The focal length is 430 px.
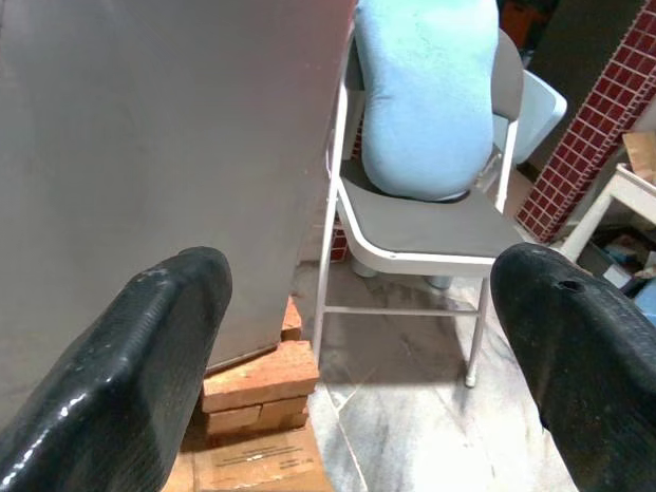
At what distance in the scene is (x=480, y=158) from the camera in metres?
0.93

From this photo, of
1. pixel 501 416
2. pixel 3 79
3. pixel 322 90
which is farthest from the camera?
pixel 501 416

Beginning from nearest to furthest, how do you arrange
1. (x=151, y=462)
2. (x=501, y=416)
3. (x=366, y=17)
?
(x=151, y=462), (x=366, y=17), (x=501, y=416)

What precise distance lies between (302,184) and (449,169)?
447 millimetres

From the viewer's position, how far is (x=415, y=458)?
0.90 meters

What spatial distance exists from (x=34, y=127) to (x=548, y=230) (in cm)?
172.0

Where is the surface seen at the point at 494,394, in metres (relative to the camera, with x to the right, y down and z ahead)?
(0.424, 0.378, 1.077)

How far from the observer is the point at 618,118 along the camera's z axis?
1417 mm

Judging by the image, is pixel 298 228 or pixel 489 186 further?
pixel 489 186

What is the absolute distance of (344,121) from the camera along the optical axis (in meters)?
0.90

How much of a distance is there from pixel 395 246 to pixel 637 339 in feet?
2.40

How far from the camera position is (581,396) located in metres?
0.07

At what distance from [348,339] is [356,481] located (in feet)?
1.16

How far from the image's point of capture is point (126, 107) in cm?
41.7

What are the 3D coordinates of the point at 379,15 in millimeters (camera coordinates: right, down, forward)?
(99, -440, 810)

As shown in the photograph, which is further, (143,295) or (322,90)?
(322,90)

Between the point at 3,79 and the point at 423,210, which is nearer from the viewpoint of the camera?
the point at 3,79

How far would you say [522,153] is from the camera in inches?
42.84

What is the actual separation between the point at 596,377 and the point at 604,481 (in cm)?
1.6

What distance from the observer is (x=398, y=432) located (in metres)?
0.94

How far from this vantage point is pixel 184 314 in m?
0.07

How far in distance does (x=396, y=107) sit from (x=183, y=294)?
0.85 metres

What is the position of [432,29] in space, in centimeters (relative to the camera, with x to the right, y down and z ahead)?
(20.6, -42.8, 83.6)
